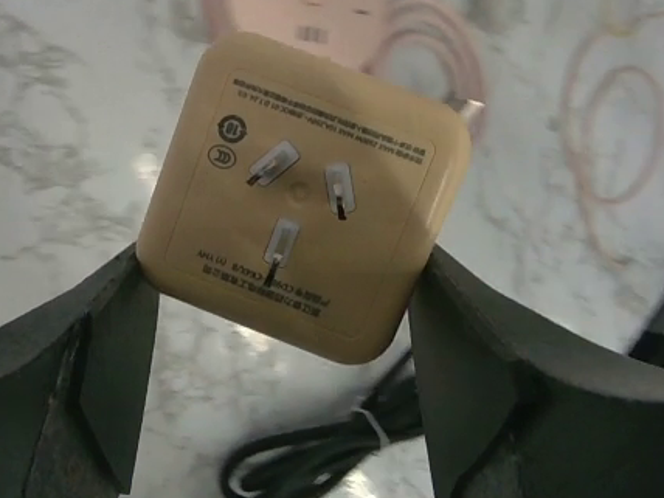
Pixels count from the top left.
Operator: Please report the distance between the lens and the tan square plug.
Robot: Roughly 11.7 centimeters.
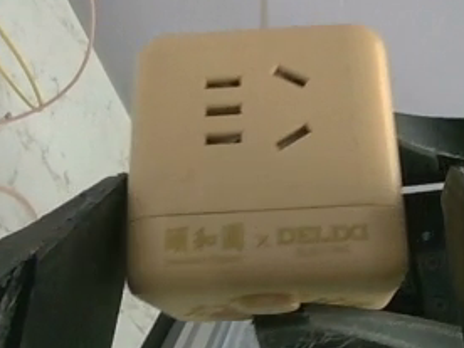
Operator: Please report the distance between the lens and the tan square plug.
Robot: Roughly 12.6 centimeters.
